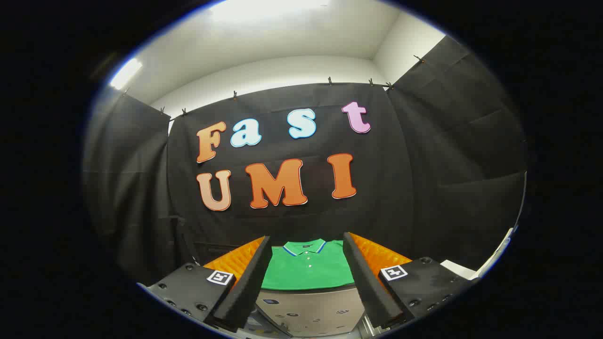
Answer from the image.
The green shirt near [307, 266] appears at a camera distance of 41.0 centimeters.
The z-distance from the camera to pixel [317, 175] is 96.6 centimeters.
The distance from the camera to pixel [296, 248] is 52.8 centimeters.
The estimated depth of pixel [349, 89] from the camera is 108.5 centimeters.
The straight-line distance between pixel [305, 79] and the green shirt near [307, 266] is 157.1 centimeters.
